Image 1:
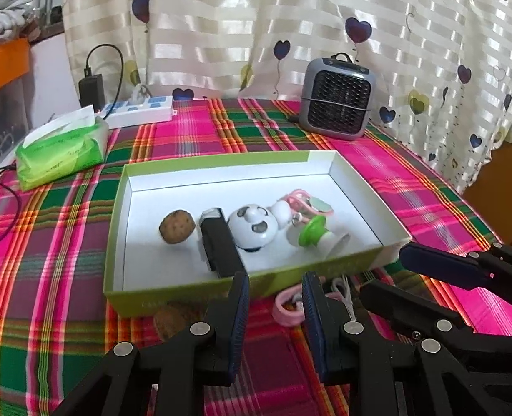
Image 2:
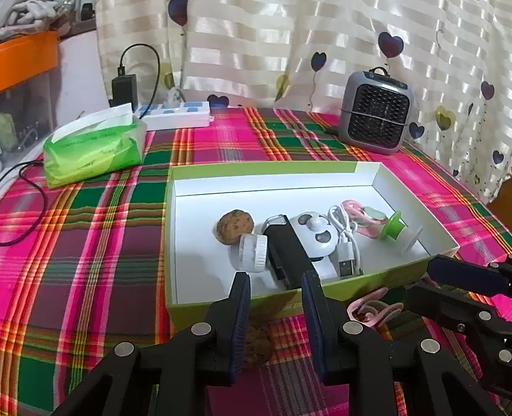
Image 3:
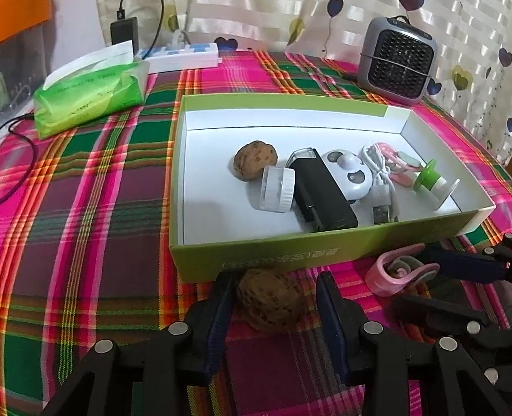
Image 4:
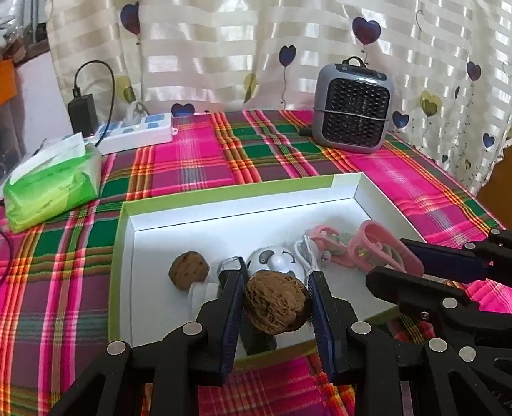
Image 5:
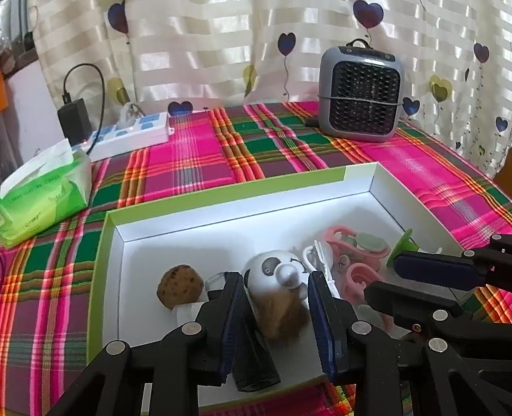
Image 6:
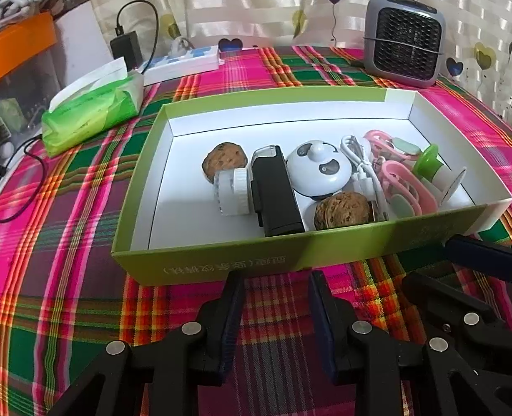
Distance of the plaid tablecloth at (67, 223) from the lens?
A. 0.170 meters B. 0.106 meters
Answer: A
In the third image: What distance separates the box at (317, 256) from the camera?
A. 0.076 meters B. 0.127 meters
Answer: B
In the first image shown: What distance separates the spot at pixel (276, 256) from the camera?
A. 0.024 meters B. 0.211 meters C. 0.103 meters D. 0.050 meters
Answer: B
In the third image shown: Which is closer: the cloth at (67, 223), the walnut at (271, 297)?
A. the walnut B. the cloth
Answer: A
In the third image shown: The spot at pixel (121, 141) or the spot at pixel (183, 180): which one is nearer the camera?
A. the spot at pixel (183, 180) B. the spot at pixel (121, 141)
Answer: A
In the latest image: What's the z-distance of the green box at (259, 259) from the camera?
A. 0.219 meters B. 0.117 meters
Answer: B
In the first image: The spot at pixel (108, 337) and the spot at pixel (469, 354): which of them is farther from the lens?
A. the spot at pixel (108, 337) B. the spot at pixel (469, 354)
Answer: A
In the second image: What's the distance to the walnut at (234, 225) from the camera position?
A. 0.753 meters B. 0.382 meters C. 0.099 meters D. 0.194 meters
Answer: D
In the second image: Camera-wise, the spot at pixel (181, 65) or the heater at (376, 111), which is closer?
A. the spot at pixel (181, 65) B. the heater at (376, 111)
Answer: B
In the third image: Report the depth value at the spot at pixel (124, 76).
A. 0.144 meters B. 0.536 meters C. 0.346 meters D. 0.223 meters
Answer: D
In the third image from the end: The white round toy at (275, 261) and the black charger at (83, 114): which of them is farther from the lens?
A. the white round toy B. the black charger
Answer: B
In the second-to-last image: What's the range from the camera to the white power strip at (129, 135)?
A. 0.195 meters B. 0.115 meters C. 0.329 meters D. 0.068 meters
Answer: C
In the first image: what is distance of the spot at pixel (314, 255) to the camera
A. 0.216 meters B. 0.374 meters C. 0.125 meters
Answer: A
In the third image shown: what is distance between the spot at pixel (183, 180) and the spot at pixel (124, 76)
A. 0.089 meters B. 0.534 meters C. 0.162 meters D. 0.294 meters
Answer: C
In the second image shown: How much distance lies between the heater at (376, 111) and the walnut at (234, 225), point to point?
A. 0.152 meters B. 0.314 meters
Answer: B
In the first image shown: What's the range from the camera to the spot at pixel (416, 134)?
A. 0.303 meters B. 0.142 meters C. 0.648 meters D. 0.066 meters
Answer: C
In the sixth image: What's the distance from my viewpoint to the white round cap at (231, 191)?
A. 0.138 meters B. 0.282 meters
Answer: A
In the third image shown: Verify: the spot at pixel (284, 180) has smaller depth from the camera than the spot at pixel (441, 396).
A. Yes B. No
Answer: B
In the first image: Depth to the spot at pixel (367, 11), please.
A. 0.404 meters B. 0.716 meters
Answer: A
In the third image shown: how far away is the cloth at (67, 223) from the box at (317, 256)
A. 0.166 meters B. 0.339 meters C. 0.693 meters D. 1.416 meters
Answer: A
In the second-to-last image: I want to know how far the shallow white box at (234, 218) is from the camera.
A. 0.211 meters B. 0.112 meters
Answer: A
